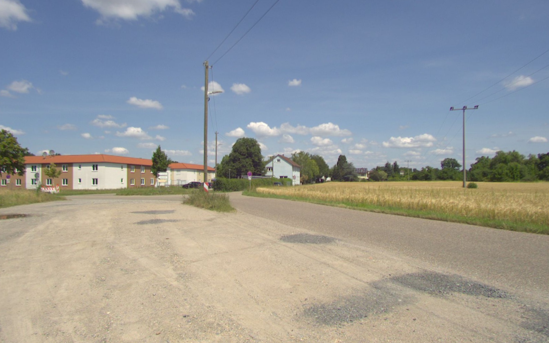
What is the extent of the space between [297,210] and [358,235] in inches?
268

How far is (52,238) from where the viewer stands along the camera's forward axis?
30.1ft

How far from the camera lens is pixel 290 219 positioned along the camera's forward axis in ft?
40.0

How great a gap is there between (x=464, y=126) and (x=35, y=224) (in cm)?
5783

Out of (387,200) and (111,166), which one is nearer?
(387,200)

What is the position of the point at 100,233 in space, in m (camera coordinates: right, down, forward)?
(-5.06, 1.77, 9.75)

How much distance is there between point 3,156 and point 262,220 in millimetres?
54349

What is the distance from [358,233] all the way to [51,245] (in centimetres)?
768

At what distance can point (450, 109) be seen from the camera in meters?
55.4

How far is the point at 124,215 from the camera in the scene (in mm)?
15218

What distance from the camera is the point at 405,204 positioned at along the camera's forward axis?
15125 millimetres

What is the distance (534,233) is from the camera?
854 centimetres

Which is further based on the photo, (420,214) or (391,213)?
(391,213)

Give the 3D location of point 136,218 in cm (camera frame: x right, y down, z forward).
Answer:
(-563, 188, 1367)

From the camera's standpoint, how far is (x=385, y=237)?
8396mm

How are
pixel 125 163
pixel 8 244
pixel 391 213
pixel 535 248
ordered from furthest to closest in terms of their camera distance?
pixel 125 163
pixel 391 213
pixel 8 244
pixel 535 248

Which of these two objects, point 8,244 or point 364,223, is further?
point 364,223

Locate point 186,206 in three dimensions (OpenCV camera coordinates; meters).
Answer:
(-4.99, 1.95, 19.15)

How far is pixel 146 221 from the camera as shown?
12822 millimetres

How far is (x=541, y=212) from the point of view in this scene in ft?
33.6

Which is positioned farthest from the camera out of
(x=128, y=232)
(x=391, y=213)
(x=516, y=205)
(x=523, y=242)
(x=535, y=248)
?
(x=391, y=213)

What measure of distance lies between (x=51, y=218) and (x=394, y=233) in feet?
47.6

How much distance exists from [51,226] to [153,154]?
36.0 metres
